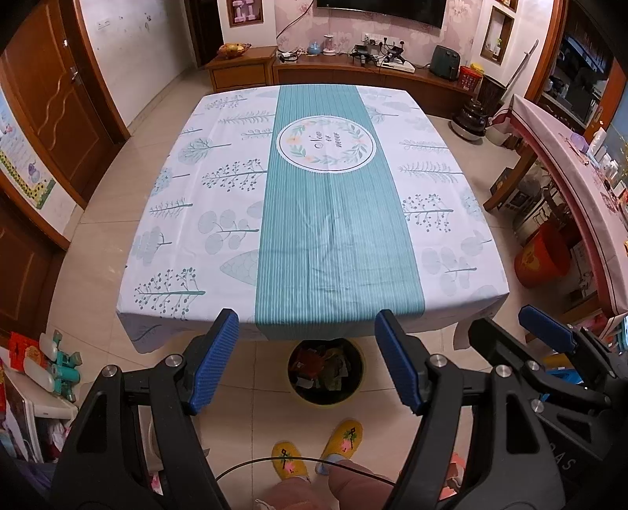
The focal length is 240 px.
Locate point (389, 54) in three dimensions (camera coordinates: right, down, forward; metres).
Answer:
(0.658, -1.576, 1.412)

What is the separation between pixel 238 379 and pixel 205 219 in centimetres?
73.5

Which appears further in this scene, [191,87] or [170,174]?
[191,87]

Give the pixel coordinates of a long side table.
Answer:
(557, 149)

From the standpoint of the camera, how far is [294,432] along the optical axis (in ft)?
2.374

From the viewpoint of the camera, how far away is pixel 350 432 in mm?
687

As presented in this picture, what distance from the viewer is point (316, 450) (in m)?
0.680

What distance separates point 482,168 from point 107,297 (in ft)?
8.621

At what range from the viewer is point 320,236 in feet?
1.149

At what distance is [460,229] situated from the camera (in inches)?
14.16

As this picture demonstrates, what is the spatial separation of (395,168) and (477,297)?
276 millimetres

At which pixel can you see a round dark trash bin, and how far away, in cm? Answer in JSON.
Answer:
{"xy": [325, 373], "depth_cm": 72.9}

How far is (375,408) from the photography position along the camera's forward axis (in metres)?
0.753

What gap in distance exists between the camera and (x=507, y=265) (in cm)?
103.3

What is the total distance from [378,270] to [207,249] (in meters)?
0.251

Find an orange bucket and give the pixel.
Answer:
(544, 257)

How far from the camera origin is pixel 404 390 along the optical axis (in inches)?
2.86

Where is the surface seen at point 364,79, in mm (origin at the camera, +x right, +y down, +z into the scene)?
(436, -1320, 1515)

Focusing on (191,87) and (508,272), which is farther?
(191,87)

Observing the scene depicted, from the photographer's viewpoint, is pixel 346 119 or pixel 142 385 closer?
pixel 142 385

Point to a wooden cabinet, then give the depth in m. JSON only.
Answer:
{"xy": [353, 70], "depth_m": 1.459}
